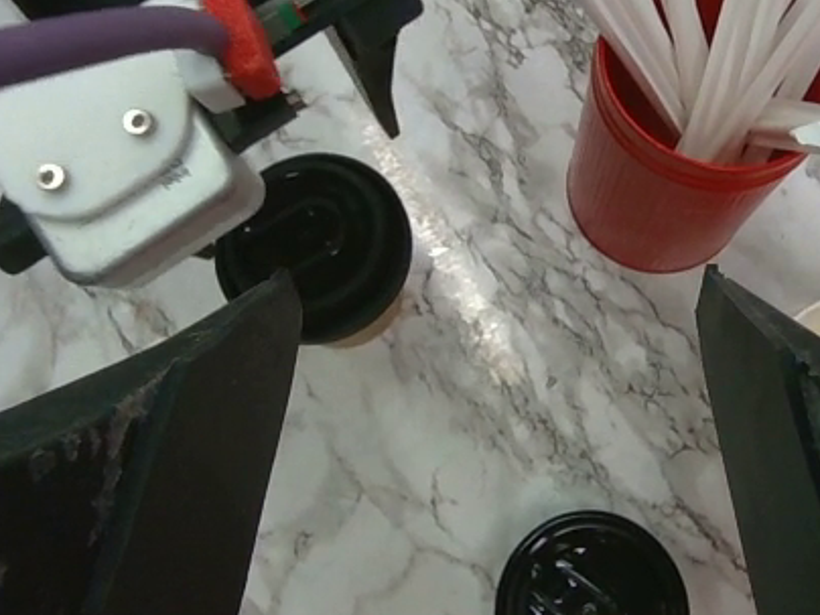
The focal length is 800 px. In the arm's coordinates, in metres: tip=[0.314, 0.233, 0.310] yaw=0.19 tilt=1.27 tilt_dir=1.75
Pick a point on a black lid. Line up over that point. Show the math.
Black lid: at (593, 605)
Spot straight below the gripper: (488, 451)
Gap right in the picture ≈ 0.051 m
Gap up in the picture ≈ -0.072 m
Picture right, in the arm's axes = (cos(yaw), sin(yaw)) = (cos(0.19), sin(0.19)) = (0.982, 0.189)
Picture up, in the arm's axes = (-sin(yaw), cos(yaw)) = (-0.189, 0.982)
Move = gap right × picture right + gap up × picture up = 0.051 × (0.982, 0.189) + (-0.072) × (-0.189, 0.982) = (0.064, -0.061) m
Target = tip + move = (0.314, 0.233) + (0.064, -0.061) = (0.378, 0.172) m
Distance to move = √(0.064² + (-0.061)²) = 0.088 m
Lined up before moving (within 0.02 m)? 0.088 ≥ 0.02, so no
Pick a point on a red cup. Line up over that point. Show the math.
Red cup: at (656, 210)
Spot straight below the gripper: (488, 451)
Gap right in the picture ≈ 0.077 m
Gap up in the picture ≈ 0.099 m
Picture right, in the arm's axes = (cos(yaw), sin(yaw)) = (cos(0.19), sin(0.19)) = (0.982, 0.189)
Picture up, in the arm's axes = (-sin(yaw), cos(yaw)) = (-0.189, 0.982)
Move = gap right × picture right + gap up × picture up = 0.077 × (0.982, 0.189) + 0.099 × (-0.189, 0.982) = (0.057, 0.112) m
Target = tip + move = (0.314, 0.233) + (0.057, 0.112) = (0.371, 0.345) m
Distance to move = √(0.057² + 0.112²) = 0.126 m
Lined up before moving (within 0.02 m)? 0.126 ≥ 0.02, so no
